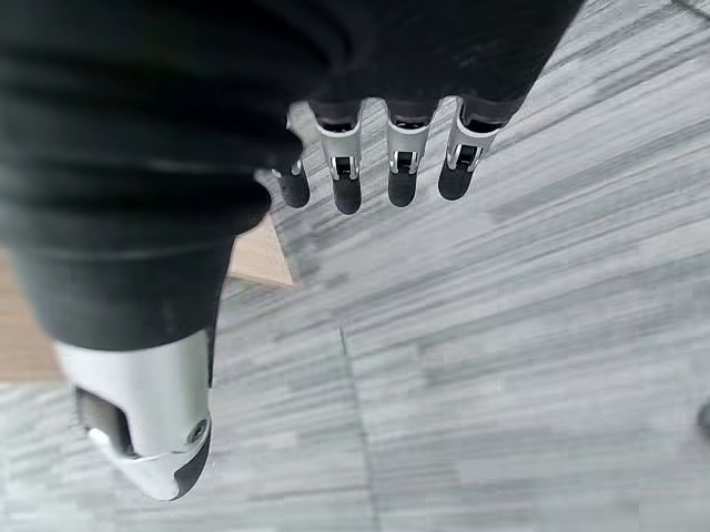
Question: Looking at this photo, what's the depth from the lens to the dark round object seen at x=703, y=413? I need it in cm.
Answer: 44.0 cm

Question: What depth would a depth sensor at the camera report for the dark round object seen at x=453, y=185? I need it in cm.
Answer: 21.9 cm

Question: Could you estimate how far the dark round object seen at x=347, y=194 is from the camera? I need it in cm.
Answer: 23.2 cm

